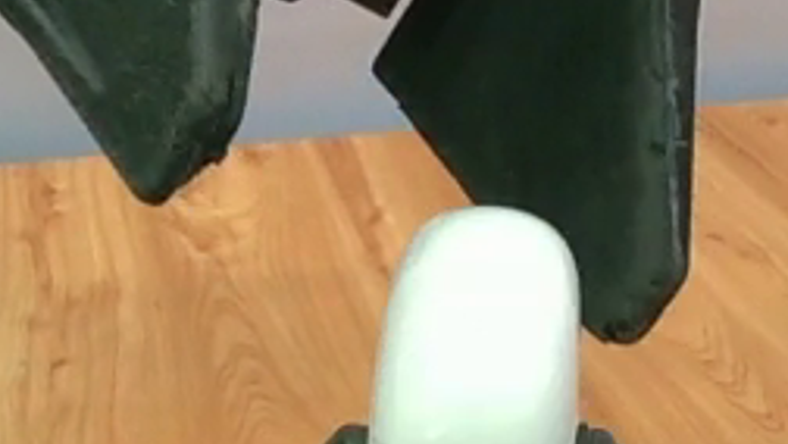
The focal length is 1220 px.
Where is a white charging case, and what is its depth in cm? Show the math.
Pixel: (479, 342)
Edge pixels: (368, 424), (574, 443)
Size in pixels = √((574 − 368)² + (443 − 424)²) = 207 px
Physical size ≈ 2.0 cm
Depth = focal length × physical size / size in pixels = 1220 × 2.0 / 207 = 11.8 cm
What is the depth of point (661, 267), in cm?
14.3
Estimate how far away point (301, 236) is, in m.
0.659
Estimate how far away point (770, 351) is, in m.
0.591
